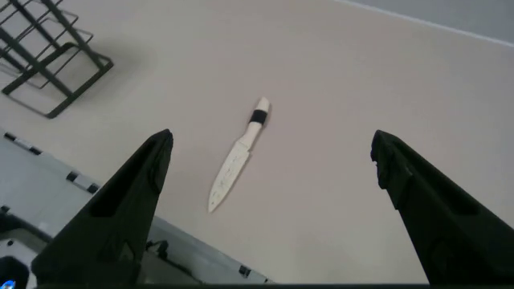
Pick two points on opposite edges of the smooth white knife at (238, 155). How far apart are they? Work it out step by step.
True span ≈ 18.2 cm
Edges: (208, 208), (269, 102)
Span in pixels = √((269 − 208)² + (208 − 102)²) = 122 px
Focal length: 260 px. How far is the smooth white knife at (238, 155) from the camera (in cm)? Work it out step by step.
Distance = focal length × true span / span in pixels = 260 × 18.2 / 122 = 38.8 cm
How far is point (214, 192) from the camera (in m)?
0.356
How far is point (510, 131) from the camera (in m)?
0.381
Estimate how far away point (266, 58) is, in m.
0.460
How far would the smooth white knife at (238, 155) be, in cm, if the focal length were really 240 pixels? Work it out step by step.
Distance = focal length × true span / span in pixels = 240 × 18.2 / 122 = 35.8 cm
